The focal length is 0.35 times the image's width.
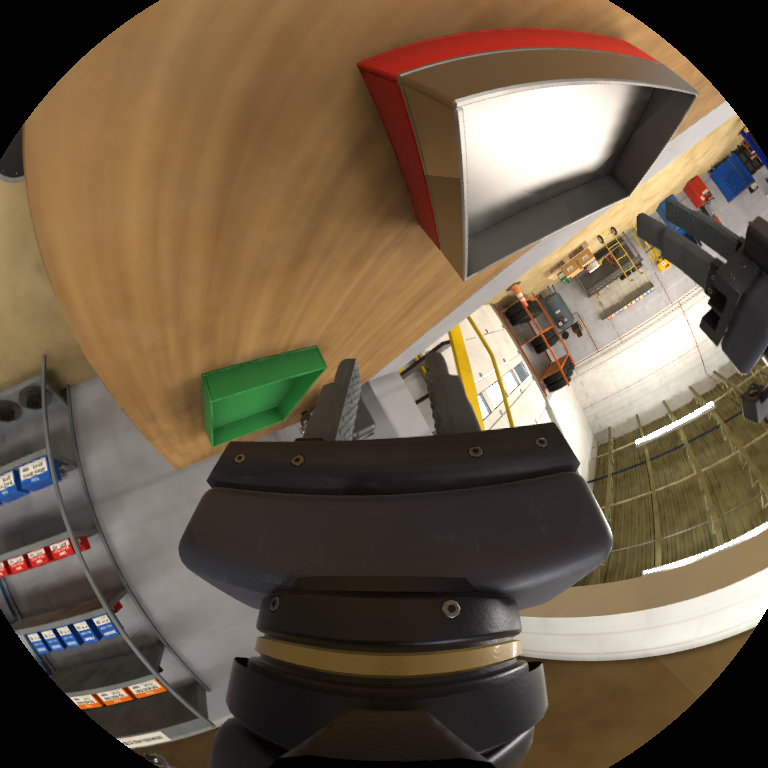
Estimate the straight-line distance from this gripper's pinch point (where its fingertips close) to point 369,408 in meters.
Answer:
0.758

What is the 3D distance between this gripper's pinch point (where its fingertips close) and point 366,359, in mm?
466

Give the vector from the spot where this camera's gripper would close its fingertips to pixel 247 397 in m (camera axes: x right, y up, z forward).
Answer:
(-0.245, -0.033, 0.265)

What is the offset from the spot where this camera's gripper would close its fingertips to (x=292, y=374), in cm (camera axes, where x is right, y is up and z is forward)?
(-13.1, 0.4, 19.1)

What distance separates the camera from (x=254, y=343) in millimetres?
294

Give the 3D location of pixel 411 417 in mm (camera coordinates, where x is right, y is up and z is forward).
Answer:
(95, -116, 922)

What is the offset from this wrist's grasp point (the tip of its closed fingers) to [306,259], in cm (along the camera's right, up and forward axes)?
(-7.3, 10.1, 4.8)

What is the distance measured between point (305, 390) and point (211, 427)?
0.576 feet

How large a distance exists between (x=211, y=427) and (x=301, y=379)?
0.178m

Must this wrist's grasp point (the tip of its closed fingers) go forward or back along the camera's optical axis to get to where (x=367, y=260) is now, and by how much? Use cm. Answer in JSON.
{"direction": "forward", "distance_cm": 9.7}

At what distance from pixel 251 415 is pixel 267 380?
260mm

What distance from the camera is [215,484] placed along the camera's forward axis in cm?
6.6

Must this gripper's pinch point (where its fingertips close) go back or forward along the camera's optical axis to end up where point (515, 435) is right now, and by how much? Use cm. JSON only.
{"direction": "back", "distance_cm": 9.2}

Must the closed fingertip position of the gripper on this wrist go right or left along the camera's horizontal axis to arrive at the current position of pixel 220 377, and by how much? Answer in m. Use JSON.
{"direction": "left", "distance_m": 0.209}

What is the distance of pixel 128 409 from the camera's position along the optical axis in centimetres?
22.8

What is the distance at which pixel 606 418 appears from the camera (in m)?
6.272

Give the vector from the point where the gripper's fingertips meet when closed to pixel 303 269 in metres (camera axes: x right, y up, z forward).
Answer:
(-0.079, 0.096, 0.059)

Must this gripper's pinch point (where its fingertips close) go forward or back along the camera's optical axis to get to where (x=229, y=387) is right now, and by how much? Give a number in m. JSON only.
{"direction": "forward", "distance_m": 0.130}

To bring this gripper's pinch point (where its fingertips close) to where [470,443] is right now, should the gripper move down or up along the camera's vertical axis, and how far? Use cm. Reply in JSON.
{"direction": "down", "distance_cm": 2.6}

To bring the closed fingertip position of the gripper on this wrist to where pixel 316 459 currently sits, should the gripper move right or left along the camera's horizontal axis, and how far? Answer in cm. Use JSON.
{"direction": "left", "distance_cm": 2.4}
